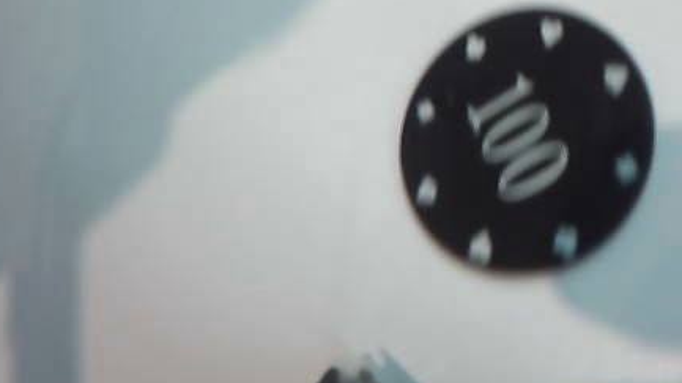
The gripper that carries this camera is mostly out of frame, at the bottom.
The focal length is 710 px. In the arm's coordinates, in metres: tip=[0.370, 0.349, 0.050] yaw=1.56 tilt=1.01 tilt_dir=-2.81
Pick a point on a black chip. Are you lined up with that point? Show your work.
Black chip: pixel (528, 139)
Going straight down, the gripper lands at: (391, 372)
Gap right in the image ≈ 0.024 m
Gap up in the image ≈ 0.032 m
Image right, in the arm's axes = (cos(yaw), sin(yaw)) = (cos(1.56), sin(1.56)) = (0.011, 1.000)
Image up, in the arm's axes = (-sin(yaw), cos(yaw)) = (-1.000, 0.011)
Move = gap right × image right + gap up × image up = 0.024 × (0.011, 1.000) + 0.032 × (-1.000, 0.011) = (-0.032, 0.024) m
Goal = tip + move = (0.370, 0.349) + (-0.032, 0.024) = (0.338, 0.373) m
Distance to move = √((-0.032)² + 0.024²) = 0.040 m
Lined up (within 0.02 m)? 0.040 ≥ 0.02, so no
